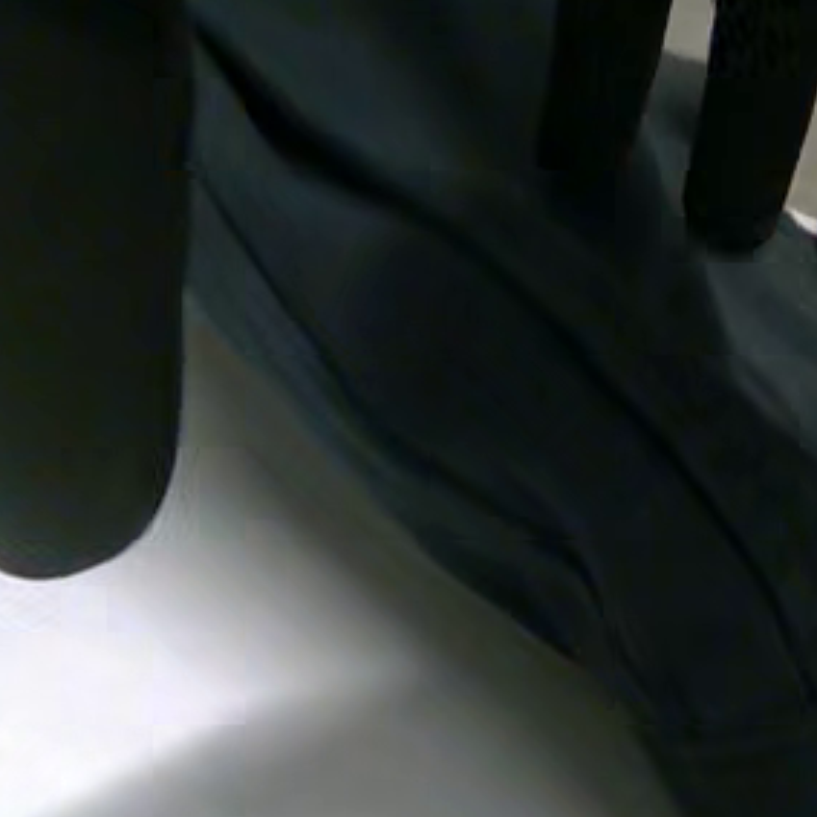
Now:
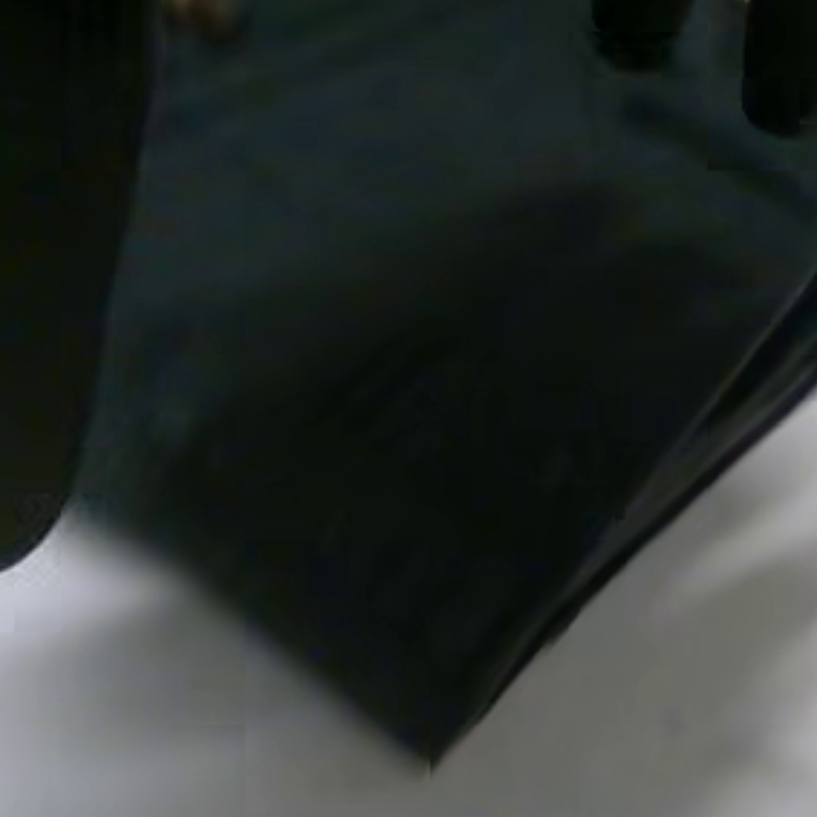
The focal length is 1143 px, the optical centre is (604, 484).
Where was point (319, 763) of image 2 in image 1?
out of view
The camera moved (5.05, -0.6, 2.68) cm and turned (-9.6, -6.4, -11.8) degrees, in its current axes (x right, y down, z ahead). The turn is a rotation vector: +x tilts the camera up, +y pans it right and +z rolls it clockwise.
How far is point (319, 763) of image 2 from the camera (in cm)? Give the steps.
In image 1: out of view, so can't triangulate
Depth ≈ 15.3 cm
